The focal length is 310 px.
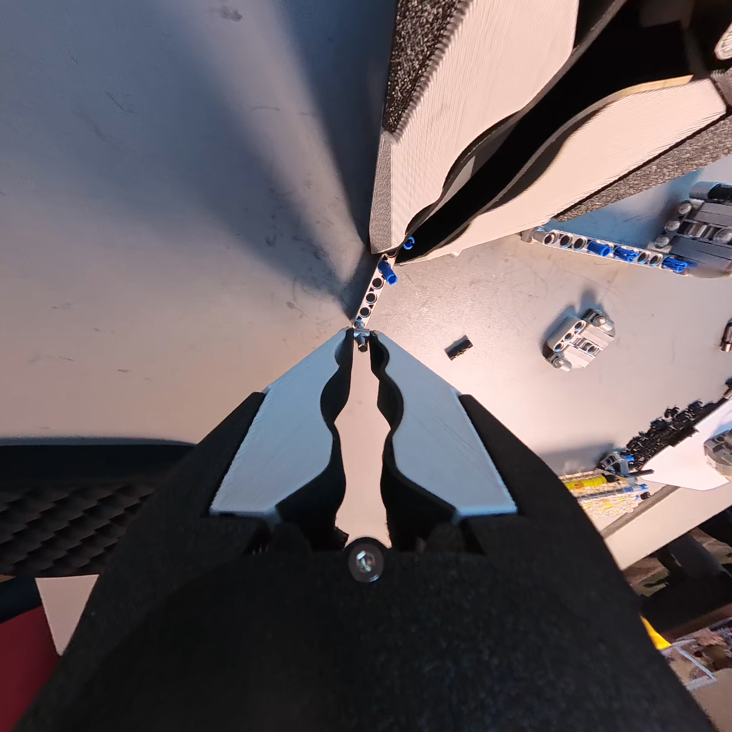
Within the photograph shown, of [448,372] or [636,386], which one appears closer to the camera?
[448,372]

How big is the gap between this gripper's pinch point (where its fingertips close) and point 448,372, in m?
0.073

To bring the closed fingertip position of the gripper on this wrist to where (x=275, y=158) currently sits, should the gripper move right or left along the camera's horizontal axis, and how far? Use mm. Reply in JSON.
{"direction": "left", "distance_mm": 35}

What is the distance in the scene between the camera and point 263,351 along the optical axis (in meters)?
0.168

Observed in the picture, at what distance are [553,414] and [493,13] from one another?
0.247 metres

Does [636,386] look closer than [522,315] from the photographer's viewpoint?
No

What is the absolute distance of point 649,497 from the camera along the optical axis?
351 millimetres

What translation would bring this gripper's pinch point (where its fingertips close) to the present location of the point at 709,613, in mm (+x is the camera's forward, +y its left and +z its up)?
(976, -1262, -923)

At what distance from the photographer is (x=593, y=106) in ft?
0.225

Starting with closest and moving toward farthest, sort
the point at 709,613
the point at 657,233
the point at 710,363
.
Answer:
the point at 657,233 < the point at 710,363 < the point at 709,613

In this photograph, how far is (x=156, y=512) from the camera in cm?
6.3

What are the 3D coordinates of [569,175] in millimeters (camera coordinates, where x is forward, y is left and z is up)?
(86, -57, 53)

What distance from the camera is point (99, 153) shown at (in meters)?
0.111

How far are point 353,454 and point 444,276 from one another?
143 millimetres

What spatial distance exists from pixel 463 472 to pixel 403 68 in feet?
0.295

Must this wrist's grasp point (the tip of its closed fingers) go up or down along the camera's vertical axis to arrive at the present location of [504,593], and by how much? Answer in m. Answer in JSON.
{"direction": "down", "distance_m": 0.050}

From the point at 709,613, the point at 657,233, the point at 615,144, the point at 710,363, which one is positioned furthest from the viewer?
the point at 709,613

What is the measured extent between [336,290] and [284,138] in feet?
0.210

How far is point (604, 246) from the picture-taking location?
139 mm

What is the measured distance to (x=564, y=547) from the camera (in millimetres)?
58

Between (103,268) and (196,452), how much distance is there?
0.362 ft

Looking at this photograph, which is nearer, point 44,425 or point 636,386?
point 44,425

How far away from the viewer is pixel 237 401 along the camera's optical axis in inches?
7.29

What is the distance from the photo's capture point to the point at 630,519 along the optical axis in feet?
1.278

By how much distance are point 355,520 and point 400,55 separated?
305 mm

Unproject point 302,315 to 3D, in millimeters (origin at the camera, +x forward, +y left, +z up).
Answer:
(160, 33, 26)

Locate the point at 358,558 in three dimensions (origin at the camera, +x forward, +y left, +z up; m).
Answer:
(0.052, 0.001, -0.033)
